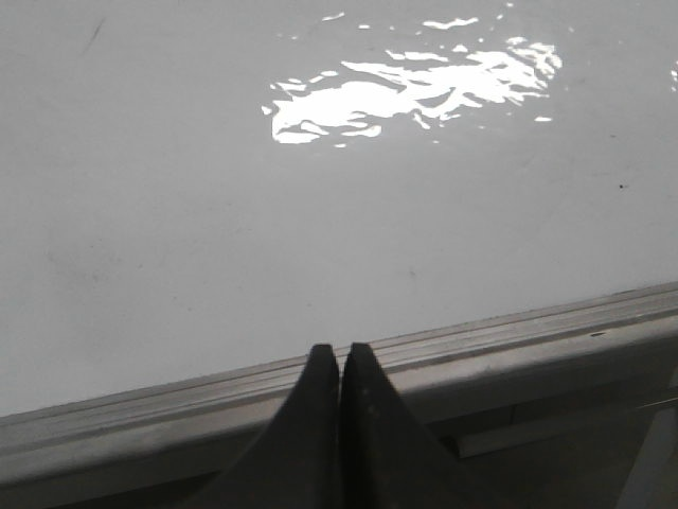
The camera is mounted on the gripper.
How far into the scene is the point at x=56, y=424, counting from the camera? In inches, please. 6.2 in
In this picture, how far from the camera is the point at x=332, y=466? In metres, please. 0.081 m
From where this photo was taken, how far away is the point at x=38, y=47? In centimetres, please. 18.6 cm
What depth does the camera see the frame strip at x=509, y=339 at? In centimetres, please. 17.2 cm
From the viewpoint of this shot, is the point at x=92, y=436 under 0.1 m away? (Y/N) N
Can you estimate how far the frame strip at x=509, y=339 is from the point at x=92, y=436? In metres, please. 0.132 m
